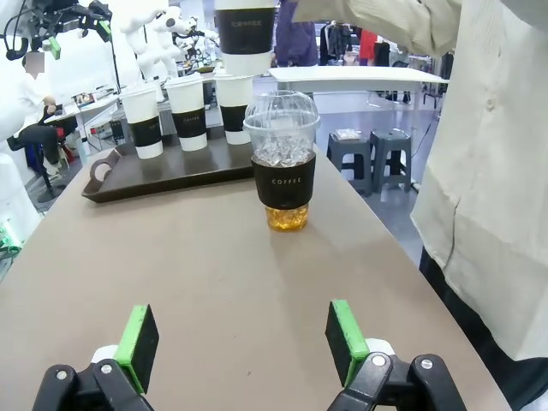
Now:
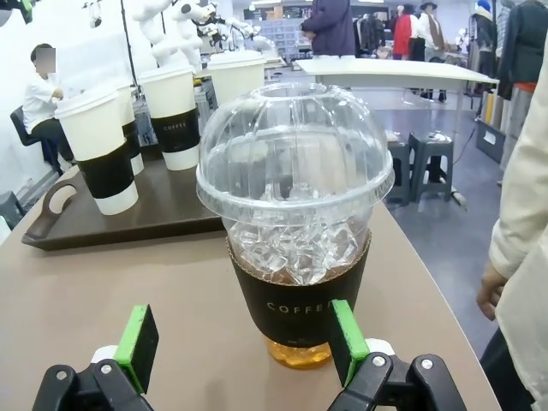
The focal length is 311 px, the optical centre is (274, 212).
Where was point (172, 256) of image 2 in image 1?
[202, 194]
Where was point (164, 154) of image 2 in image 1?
[181, 139]
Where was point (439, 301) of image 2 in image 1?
[364, 205]
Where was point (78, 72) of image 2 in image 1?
[68, 79]
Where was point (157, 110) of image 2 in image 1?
[178, 107]
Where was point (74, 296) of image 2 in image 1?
[137, 221]
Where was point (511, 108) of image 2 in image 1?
hidden
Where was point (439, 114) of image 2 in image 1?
[404, 115]
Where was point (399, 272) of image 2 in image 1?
[340, 194]
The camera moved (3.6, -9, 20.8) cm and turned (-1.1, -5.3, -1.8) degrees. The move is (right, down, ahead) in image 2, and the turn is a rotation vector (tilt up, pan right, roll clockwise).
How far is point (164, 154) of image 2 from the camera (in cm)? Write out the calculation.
Match in image 1: (181, 139)
Lens distortion: too large to triangulate
Depth by eye ≈ 48.4 cm
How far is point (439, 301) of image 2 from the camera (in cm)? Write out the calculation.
Match in image 1: (364, 205)
Lens distortion: too large to triangulate
Depth by eye ≈ 23.3 cm
